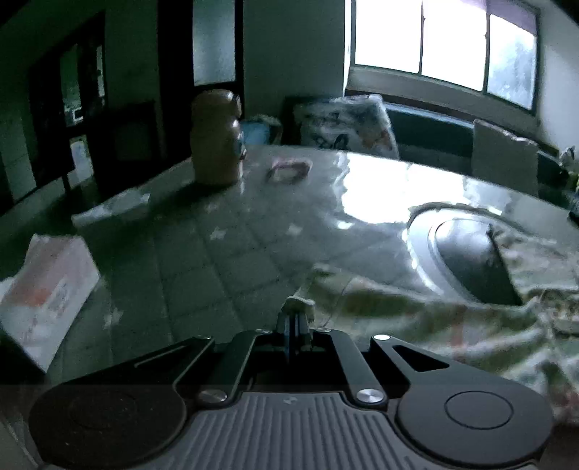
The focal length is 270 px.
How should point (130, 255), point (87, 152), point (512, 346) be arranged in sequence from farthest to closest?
point (87, 152) → point (130, 255) → point (512, 346)

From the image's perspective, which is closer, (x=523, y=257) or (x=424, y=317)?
(x=424, y=317)

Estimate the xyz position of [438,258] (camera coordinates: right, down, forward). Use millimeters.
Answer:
(166, 5, 277)

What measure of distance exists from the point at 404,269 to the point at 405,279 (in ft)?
0.050

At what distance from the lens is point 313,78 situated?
5.464ft

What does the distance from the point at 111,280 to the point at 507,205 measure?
26.39 inches

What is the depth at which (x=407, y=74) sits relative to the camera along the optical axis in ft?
6.442

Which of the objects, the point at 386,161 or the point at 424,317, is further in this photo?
the point at 386,161

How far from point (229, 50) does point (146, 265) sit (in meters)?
2.569

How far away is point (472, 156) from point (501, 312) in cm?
183.9

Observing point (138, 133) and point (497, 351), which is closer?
point (497, 351)

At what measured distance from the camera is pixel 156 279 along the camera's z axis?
0.238 m

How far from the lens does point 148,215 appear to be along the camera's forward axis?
340 millimetres

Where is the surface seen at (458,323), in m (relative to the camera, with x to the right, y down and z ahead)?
(0.135, 0.057, 0.184)

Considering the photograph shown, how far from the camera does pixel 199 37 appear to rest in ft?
6.047

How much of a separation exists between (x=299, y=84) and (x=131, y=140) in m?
1.865

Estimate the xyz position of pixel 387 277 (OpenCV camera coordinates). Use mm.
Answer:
(90, 22, 247)

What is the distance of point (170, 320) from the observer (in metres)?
0.199

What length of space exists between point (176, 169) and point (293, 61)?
169.6 centimetres

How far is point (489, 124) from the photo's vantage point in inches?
52.25

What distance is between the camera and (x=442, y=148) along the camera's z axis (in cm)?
156.3

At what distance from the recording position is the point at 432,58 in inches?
71.78

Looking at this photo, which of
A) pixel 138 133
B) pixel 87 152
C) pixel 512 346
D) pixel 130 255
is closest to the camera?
pixel 512 346
